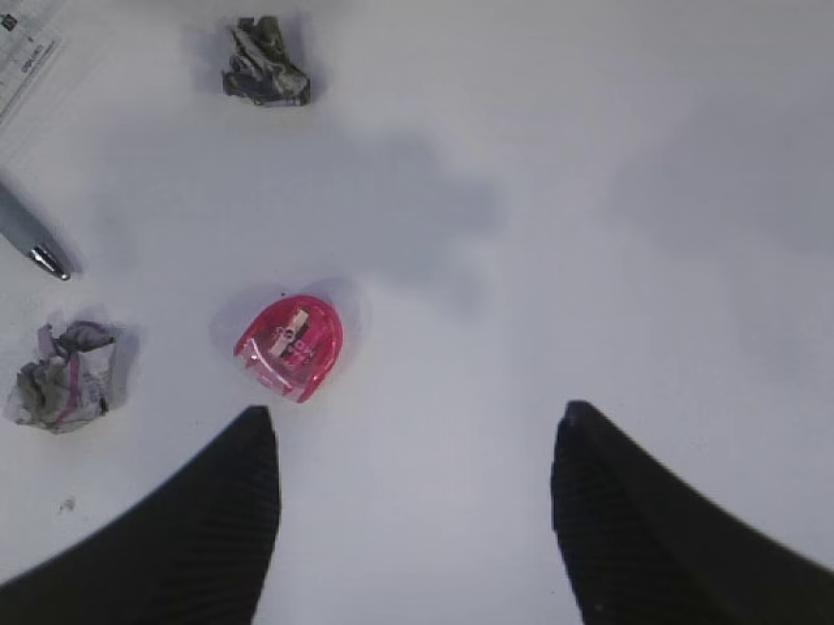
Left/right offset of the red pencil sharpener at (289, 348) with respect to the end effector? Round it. 0.05 m to the left.
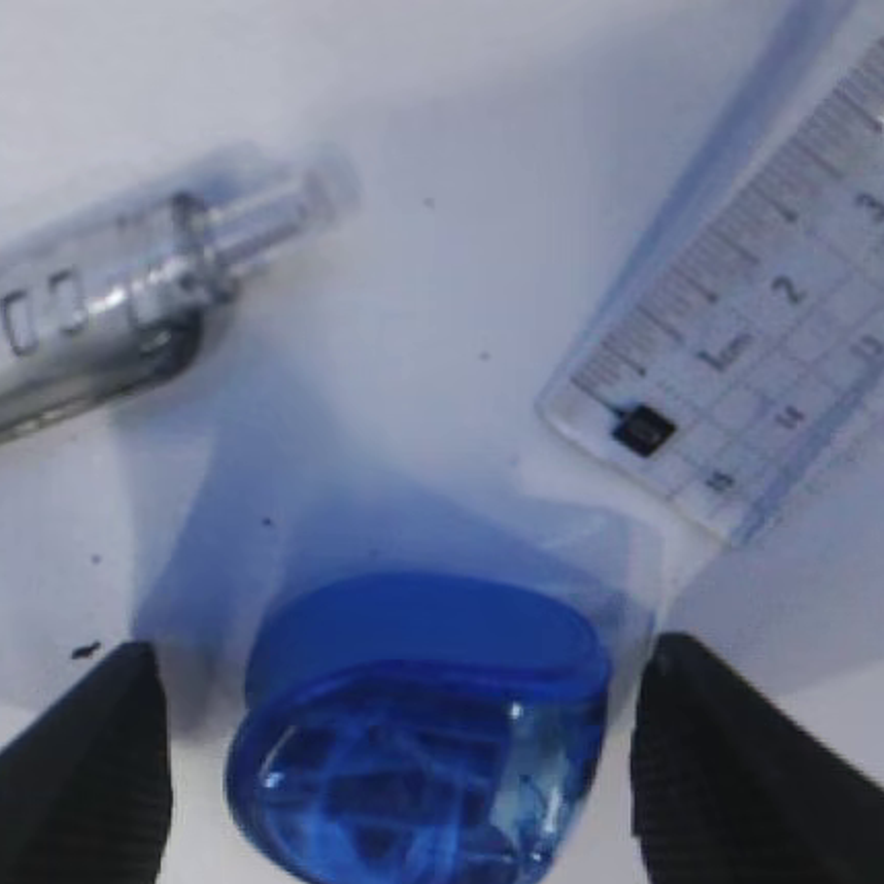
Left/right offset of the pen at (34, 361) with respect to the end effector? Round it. 0.03 m to the left.
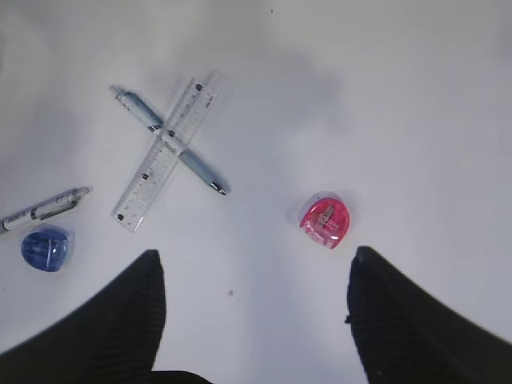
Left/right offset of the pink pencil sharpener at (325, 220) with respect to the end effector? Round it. 0.06 m to the right.
